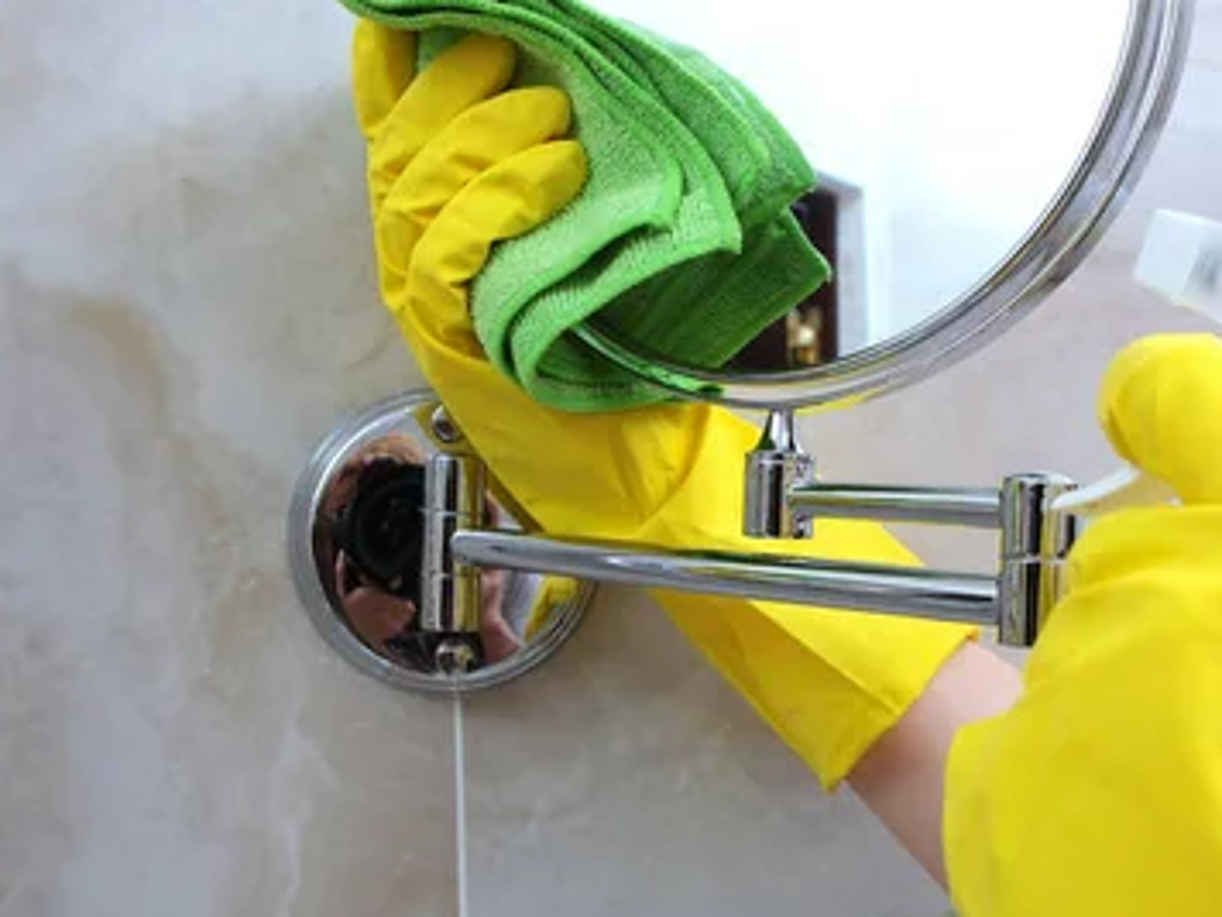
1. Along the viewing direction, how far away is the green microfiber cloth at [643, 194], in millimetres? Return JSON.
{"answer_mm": 563}
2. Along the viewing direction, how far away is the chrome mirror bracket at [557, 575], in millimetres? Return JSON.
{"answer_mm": 621}
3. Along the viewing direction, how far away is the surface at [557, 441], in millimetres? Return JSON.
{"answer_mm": 618}
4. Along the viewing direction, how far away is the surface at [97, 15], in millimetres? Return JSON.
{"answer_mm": 667}
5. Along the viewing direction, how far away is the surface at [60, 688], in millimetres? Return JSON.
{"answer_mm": 658}
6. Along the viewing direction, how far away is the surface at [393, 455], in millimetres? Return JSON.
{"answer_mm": 673}
